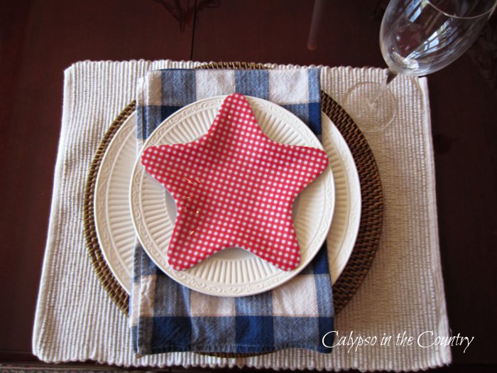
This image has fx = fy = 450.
depth diff the white woven placemat at pixel (365,316) - the folded cloth napkin at pixel (215,314): 0.07 metres
the round wicker charger at pixel (367,205) z distance from camera: 0.50 metres
proximity winner the white dinner plate at pixel (122,221) vs the spot at pixel (309,16): the white dinner plate at pixel (122,221)
depth of the spot at pixel (298,155): 0.47 metres
closer to viewer the spot at pixel (211,219) vs the spot at pixel (478,253): the spot at pixel (211,219)
